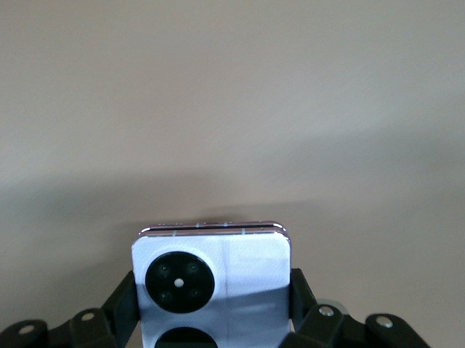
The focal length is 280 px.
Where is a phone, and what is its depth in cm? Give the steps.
Pixel: (212, 278)
Edge pixels: (136, 284), (289, 284)
Apparent size = 289 - 136 = 153 px
Actual size: about 7.2 cm
Distance from the camera = focal length * actual size / apparent size = 280 * 7.2 / 153 = 13.2 cm
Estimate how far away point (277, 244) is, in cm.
13.1
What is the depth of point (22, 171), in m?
0.18
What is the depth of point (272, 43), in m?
0.20
